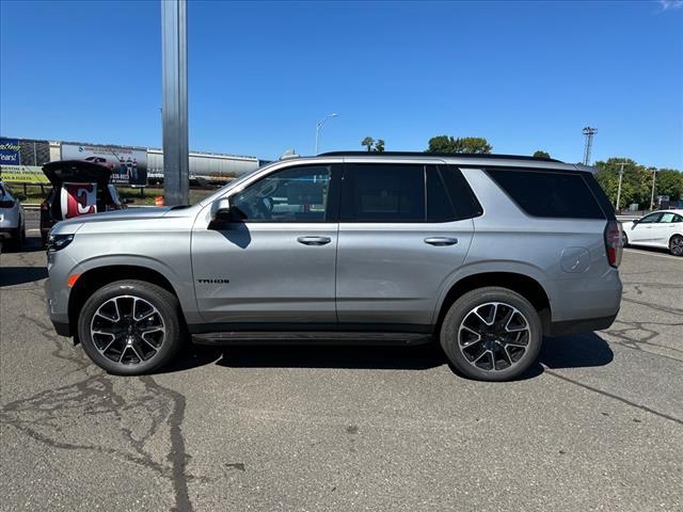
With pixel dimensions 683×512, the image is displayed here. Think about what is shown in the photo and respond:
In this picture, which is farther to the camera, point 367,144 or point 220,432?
point 367,144

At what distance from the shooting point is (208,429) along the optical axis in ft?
11.2

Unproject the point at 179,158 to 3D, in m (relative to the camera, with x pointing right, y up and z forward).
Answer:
(-3.44, 2.07, 10.70)

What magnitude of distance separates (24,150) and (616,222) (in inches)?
1603

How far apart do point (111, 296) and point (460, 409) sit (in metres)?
2.94

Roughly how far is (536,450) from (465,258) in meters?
1.54

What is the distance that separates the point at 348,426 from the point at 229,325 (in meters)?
1.34

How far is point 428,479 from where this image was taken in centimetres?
289

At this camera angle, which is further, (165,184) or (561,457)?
(165,184)

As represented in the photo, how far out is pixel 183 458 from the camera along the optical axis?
3062mm

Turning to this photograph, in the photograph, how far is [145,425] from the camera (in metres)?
3.46

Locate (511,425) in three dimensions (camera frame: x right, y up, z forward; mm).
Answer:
(1201, -1194, 3553)

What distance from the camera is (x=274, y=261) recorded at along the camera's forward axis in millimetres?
4062

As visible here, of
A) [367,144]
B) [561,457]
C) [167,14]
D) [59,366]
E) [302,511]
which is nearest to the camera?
[302,511]

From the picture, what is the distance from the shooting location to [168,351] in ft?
14.0

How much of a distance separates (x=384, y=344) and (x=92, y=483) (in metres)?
2.31

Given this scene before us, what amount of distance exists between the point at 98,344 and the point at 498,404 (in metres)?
3.31

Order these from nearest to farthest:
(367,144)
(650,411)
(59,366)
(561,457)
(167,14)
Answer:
(561,457) → (650,411) → (59,366) → (167,14) → (367,144)

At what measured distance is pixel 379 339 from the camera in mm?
4172

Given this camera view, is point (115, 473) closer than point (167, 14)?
Yes

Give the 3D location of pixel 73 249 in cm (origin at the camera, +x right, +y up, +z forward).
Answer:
(-218, 6, 410)

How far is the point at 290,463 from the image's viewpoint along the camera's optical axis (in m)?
3.04

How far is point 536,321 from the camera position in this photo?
423 cm
